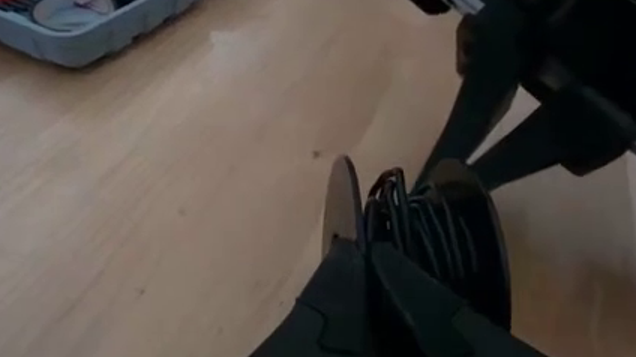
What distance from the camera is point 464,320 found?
0.069 m

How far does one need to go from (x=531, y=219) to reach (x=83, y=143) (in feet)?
0.658

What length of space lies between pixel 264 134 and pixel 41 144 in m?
0.098

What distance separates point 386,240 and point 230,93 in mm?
157

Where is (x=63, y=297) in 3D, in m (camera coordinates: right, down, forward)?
(-0.085, 0.040, 0.162)

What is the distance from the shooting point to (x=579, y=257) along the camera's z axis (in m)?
0.201

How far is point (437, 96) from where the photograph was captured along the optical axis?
27.4 centimetres

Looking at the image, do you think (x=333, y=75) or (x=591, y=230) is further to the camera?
(x=333, y=75)

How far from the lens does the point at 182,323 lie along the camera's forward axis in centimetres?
16.1

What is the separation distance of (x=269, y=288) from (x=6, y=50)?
0.655 feet

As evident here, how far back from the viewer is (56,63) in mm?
253

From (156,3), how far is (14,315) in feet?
0.597

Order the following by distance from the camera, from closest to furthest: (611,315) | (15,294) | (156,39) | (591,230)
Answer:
(15,294), (611,315), (591,230), (156,39)

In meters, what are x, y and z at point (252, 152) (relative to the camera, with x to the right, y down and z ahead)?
(-0.030, -0.012, 0.223)

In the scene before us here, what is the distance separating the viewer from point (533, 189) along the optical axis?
0.228m

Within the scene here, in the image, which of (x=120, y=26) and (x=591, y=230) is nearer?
(x=591, y=230)

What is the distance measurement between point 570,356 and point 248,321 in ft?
0.371

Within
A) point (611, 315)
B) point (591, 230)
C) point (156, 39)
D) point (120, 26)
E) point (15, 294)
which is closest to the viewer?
point (15, 294)

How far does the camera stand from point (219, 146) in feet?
0.735

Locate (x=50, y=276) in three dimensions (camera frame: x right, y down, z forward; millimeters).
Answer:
(-92, 34, 167)

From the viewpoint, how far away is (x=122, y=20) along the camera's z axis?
0.252 meters

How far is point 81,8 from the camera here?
26.1cm
